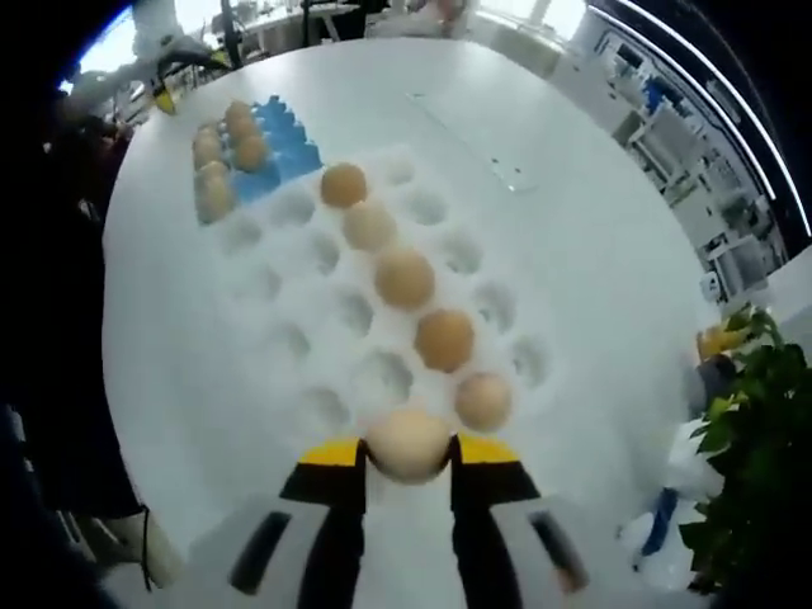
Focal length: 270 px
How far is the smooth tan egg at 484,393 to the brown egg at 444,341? Around 4 centimeters, point to point.
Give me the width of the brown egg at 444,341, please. About 4 centimeters, judging by the image.
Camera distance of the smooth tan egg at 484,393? It's roughly 16 centimeters from the lens.
